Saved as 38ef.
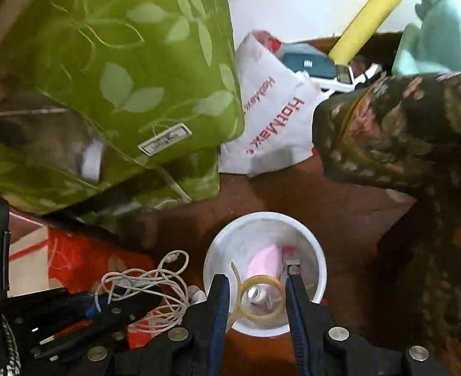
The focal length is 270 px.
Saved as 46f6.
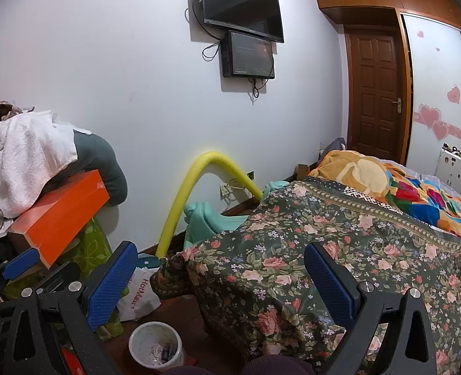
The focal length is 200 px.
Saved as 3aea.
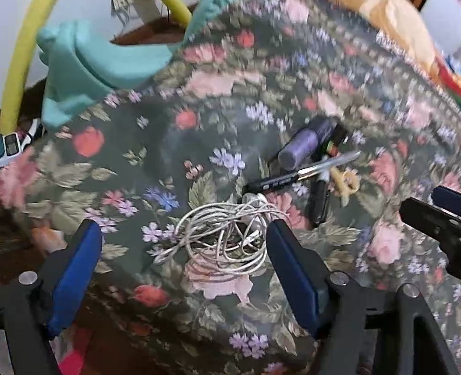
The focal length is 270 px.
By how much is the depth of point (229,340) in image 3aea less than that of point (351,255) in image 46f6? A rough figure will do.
301 millimetres.

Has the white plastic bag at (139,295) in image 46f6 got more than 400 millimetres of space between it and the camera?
Yes.

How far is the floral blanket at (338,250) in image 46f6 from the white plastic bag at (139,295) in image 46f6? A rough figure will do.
~803 millimetres.

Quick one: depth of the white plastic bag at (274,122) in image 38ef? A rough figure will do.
~518 millimetres.

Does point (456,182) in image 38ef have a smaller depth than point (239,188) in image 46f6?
Yes.

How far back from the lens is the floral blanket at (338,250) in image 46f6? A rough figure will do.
~460 millimetres.

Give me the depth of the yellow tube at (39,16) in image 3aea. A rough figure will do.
~466 millimetres.

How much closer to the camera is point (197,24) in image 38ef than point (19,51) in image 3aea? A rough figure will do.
288 millimetres.

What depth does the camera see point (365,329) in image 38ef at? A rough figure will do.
~447 millimetres.

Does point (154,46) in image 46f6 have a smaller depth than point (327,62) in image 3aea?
No.

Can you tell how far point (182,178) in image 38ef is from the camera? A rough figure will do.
~567 millimetres.

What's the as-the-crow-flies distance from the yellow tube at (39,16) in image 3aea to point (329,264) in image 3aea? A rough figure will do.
~809 millimetres.

